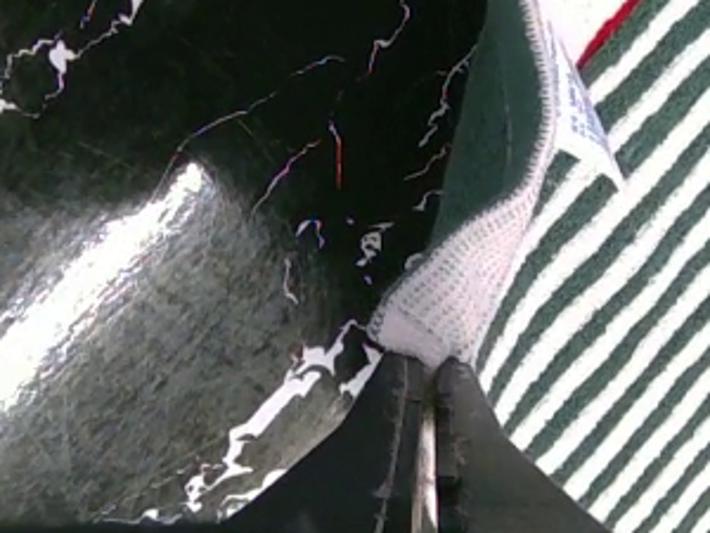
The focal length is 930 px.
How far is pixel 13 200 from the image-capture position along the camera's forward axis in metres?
0.21

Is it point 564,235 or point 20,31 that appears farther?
point 564,235

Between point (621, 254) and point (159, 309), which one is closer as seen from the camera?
point (159, 309)

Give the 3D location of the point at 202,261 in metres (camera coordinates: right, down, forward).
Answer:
(-0.037, -0.001, 0.231)

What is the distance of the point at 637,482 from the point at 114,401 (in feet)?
0.58

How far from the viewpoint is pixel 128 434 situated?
239mm

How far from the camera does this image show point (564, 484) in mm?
88

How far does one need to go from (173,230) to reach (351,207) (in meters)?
0.04

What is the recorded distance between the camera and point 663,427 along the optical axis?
0.996 feet

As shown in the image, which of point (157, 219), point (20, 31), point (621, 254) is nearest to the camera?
point (20, 31)

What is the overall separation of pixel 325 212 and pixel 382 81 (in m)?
0.04

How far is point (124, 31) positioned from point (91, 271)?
56mm

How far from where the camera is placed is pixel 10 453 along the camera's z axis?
0.756 feet

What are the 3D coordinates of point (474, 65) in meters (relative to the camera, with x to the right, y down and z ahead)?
(0.030, -0.050, 0.226)

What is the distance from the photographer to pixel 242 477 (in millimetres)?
91

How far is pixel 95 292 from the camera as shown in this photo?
22.4cm

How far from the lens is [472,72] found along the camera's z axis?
0.23 metres

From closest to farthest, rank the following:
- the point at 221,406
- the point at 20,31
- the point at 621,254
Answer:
the point at 20,31 → the point at 221,406 → the point at 621,254

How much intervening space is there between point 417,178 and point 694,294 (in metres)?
0.11

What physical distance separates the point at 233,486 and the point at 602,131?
0.19 meters

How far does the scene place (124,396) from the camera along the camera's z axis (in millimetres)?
236

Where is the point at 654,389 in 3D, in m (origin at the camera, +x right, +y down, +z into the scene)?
(0.099, 0.041, 0.297)
